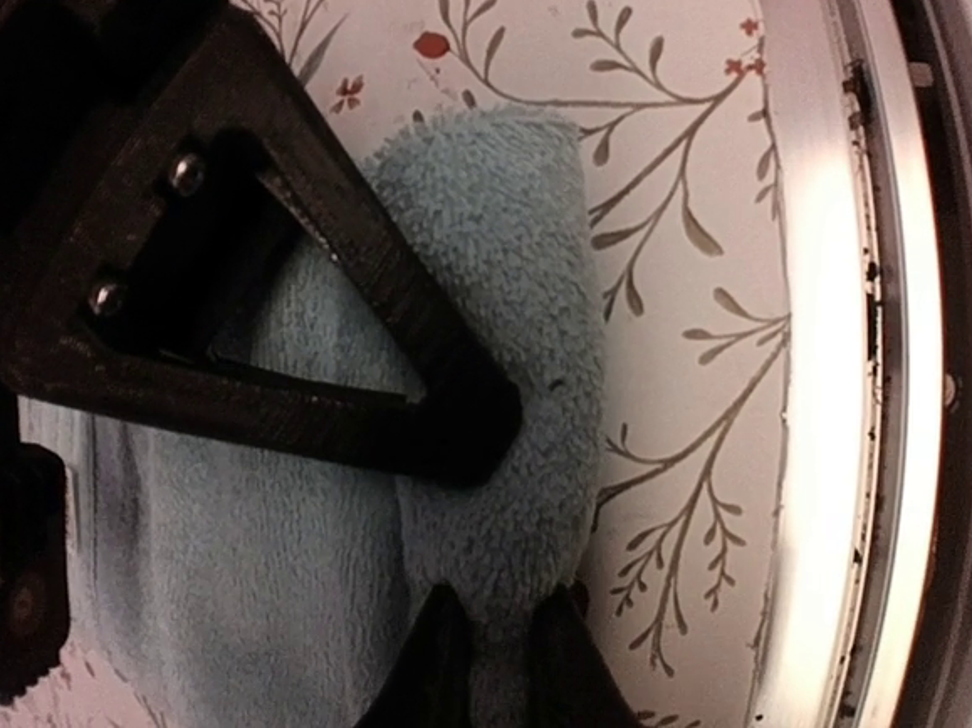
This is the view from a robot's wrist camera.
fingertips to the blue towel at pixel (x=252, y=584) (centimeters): 5.7
